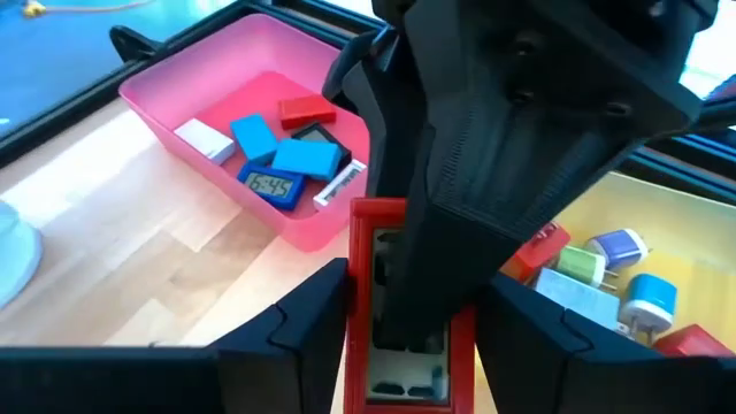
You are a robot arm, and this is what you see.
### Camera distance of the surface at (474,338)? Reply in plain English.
Depth: 96 mm.

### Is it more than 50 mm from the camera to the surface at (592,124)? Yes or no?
yes

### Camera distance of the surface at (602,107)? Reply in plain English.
Approximately 73 mm.

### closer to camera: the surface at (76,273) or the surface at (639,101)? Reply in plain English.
The closer one is the surface at (639,101).

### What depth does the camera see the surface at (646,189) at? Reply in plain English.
That's 304 mm.

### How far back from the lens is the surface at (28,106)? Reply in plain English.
Estimated at 1653 mm.

